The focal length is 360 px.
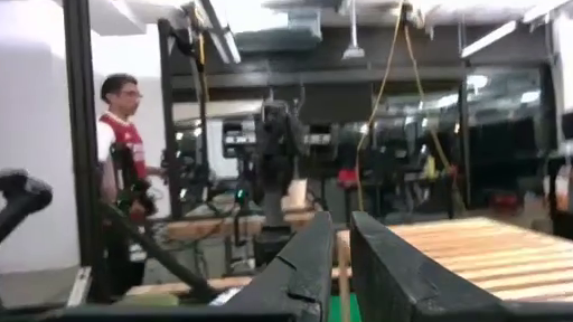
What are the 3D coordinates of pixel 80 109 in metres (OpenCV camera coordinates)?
(-0.387, -0.097, 0.717)

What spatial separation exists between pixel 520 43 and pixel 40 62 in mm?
4763

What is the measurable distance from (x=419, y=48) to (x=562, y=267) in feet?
13.692

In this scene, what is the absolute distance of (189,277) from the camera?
75.0 cm

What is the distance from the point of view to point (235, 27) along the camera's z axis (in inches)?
148.43

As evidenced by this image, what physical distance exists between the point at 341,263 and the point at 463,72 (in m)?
4.193

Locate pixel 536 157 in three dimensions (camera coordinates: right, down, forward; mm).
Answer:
(2883, -47, 3972)

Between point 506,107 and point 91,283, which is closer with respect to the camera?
point 91,283

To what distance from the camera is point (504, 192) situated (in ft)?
13.146

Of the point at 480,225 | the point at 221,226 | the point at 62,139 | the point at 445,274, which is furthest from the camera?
the point at 62,139

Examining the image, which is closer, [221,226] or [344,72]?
[221,226]

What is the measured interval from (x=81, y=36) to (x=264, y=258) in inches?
21.77

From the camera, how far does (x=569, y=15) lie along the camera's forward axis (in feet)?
11.793

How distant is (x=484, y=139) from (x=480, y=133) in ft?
0.247

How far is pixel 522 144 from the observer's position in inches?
157.30

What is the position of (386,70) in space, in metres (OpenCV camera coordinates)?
(1.127, -1.008, 4.044)

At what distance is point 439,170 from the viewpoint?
4.089 meters

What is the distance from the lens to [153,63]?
3.093m

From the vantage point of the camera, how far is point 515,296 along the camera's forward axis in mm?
279

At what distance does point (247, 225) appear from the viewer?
194.6 cm

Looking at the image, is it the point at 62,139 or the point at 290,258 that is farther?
the point at 62,139

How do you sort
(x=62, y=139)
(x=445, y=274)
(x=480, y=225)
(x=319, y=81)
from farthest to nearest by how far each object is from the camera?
(x=319, y=81)
(x=62, y=139)
(x=480, y=225)
(x=445, y=274)

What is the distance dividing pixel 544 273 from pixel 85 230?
2.498 feet
